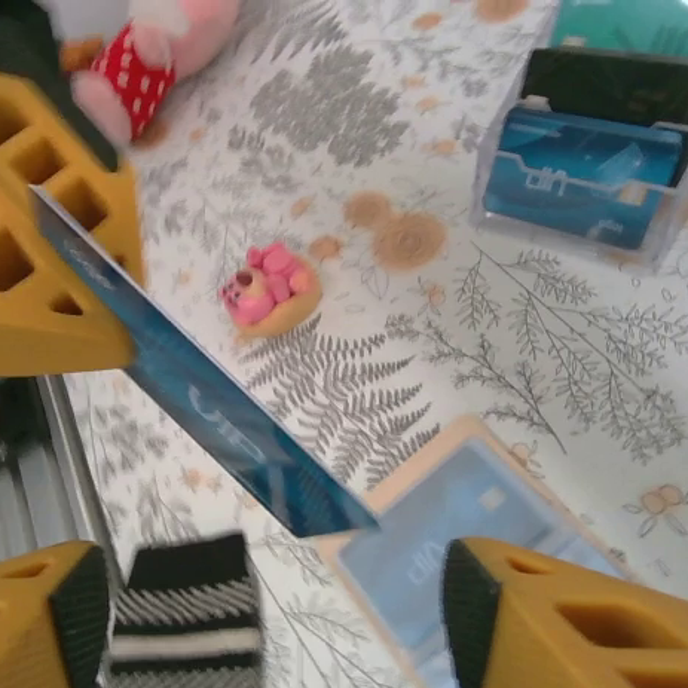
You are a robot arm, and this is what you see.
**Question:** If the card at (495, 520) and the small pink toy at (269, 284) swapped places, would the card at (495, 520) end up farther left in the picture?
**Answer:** yes

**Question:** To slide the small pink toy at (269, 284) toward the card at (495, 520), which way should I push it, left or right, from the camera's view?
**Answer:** right

